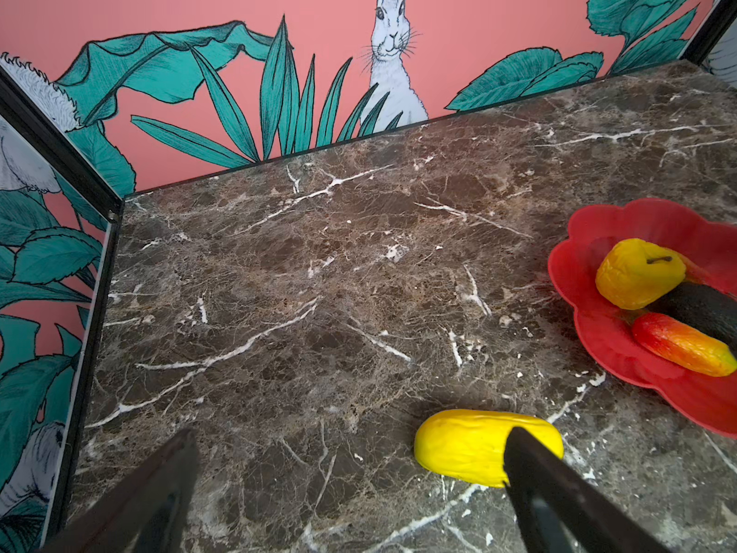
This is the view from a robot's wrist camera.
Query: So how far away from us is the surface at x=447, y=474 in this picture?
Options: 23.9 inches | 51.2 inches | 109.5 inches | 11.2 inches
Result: 11.2 inches
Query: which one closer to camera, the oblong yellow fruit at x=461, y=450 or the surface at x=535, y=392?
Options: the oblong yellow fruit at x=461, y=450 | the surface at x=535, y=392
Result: the oblong yellow fruit at x=461, y=450
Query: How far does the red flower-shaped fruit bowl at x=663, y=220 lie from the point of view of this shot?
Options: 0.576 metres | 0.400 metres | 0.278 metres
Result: 0.400 metres
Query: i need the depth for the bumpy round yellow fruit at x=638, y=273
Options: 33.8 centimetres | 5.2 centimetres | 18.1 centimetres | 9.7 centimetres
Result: 33.8 centimetres
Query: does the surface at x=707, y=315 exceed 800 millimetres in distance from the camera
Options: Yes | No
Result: No
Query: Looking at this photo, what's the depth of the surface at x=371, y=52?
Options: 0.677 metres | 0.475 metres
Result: 0.475 metres
